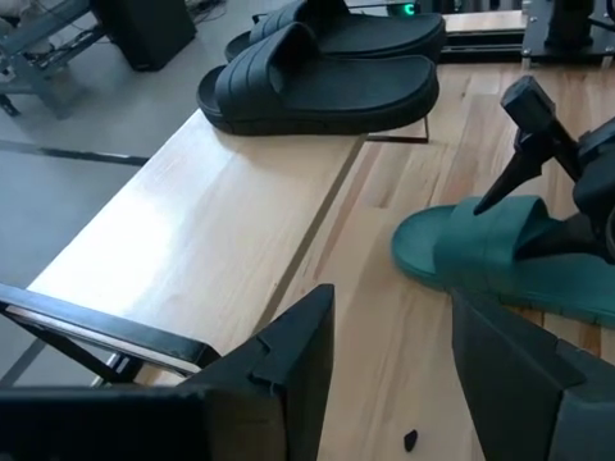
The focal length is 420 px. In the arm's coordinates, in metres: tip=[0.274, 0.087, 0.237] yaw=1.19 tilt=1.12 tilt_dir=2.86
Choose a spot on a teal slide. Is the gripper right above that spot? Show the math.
Teal slide: pixel (454, 245)
Spot straight below the gripper: (436, 439)
Gap right in the image ~ 0.032 m
Gap up in the image ~ 0.195 m
Image right, in the arm's axes = (cos(yaw), sin(yaw)) = (cos(1.19), sin(1.19)) = (0.372, 0.928)
Image up, in the arm's axes = (-sin(yaw), cos(yaw)) = (-0.928, 0.372)
Move = gap right * image right + gap up * image up = 0.032 * (0.372, 0.928) + 0.195 * (-0.928, 0.372) = (-0.169, 0.102) m
Target = tip + move = (0.274, 0.087) + (-0.169, 0.102) = (0.105, 0.189) m
Length of the move = sqrt((-0.169)**2 + 0.102**2) = 0.197 m
Lined up (within 0.02 m)? 0.197 >= 0.02, so no
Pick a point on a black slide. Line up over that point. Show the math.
Black slide: pixel (288, 90)
Spot straight below the gripper: (436, 439)
Gap right in the image ~ -0.088 m
Gap up in the image ~ 0.273 m
Image right, in the arm's axes = (cos(yaw), sin(yaw)) = (cos(1.19), sin(1.19)) = (0.372, 0.928)
Image up, in the arm's axes = (-sin(yaw), cos(yaw)) = (-0.928, 0.372)
Move = gap right * image right + gap up * image up = -0.088 * (0.372, 0.928) + 0.273 * (-0.928, 0.372) = (-0.286, 0.020) m
Target = tip + move = (0.274, 0.087) + (-0.286, 0.020) = (-0.012, 0.107) m
Length of the move = sqrt((-0.286)**2 + 0.020**2) = 0.287 m
Lined up before the move (within 0.02 m)? 0.287 >= 0.02, so no
